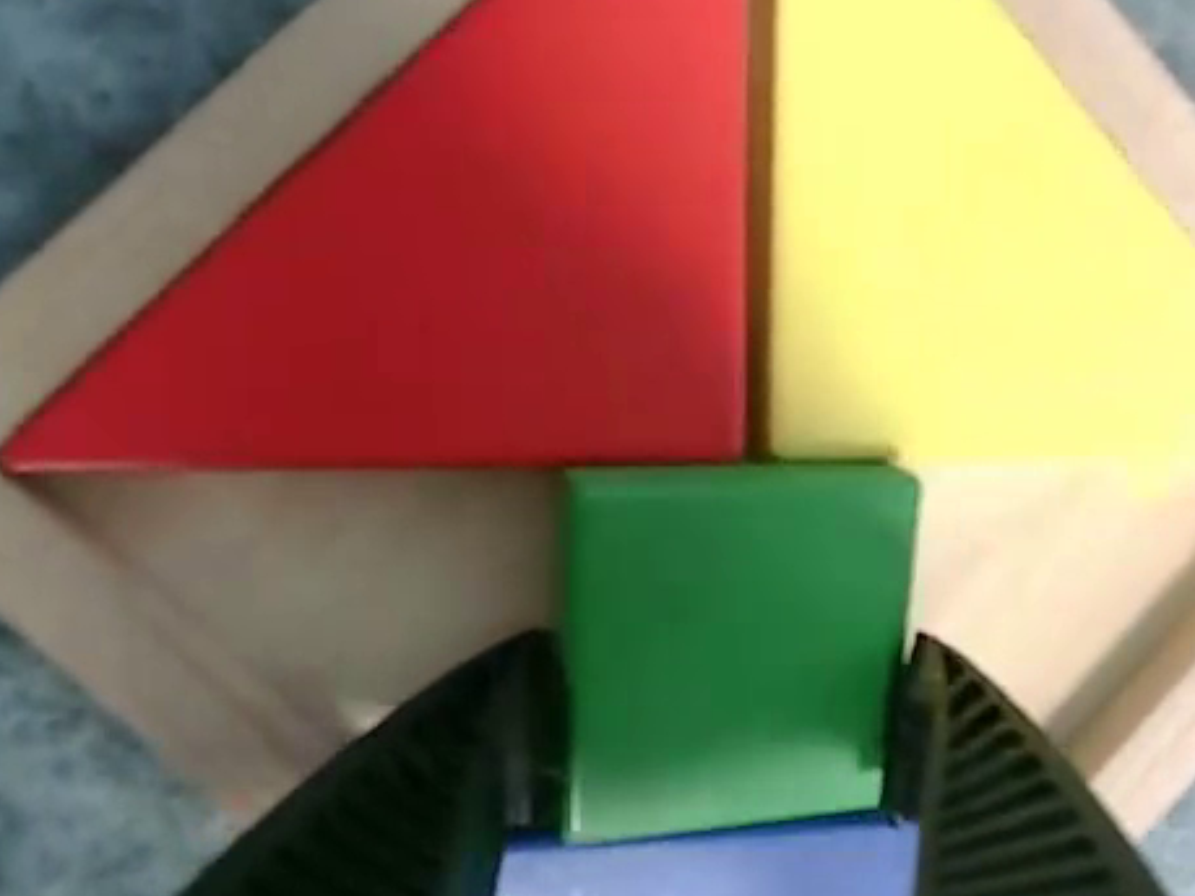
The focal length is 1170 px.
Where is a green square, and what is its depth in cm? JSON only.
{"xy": [738, 647], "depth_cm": 11.1}
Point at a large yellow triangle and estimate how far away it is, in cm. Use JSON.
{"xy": [967, 251], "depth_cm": 12.2}
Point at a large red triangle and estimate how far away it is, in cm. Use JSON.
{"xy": [501, 274], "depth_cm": 11.1}
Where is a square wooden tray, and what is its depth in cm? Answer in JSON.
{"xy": [32, 537], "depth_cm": 10.9}
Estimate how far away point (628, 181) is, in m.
0.113
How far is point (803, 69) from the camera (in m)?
0.116
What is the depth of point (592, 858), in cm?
11.9
